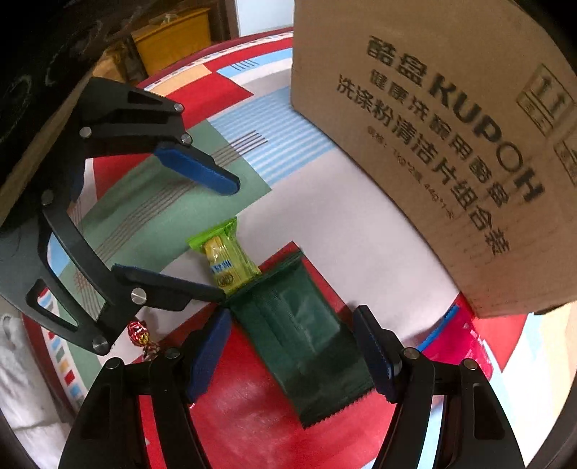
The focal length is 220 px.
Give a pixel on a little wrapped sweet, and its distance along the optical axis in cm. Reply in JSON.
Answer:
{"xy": [140, 333], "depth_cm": 10.2}

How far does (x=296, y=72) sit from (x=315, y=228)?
0.119 metres

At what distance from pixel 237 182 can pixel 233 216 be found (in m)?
0.022

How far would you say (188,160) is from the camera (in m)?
0.110

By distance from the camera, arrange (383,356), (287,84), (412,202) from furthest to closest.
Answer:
1. (287,84)
2. (412,202)
3. (383,356)

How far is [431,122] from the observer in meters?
0.075

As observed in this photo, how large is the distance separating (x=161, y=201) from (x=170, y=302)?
0.299 ft

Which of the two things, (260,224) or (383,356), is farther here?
(260,224)

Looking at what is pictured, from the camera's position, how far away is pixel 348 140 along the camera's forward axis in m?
0.138

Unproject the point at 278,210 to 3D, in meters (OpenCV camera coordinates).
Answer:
(-0.009, -0.025, 0.142)

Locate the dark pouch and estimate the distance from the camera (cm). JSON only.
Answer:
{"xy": [303, 335], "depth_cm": 11.1}

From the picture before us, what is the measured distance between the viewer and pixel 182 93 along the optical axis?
0.191 meters

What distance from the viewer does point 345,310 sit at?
0.401 feet

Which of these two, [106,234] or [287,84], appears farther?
[287,84]

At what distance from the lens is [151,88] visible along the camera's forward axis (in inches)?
7.86

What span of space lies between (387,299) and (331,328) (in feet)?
0.129

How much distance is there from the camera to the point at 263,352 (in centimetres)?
11.2

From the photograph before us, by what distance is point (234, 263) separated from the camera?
0.396 feet

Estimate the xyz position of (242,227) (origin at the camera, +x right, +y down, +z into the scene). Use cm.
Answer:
(-3.1, -1.3, 13.8)
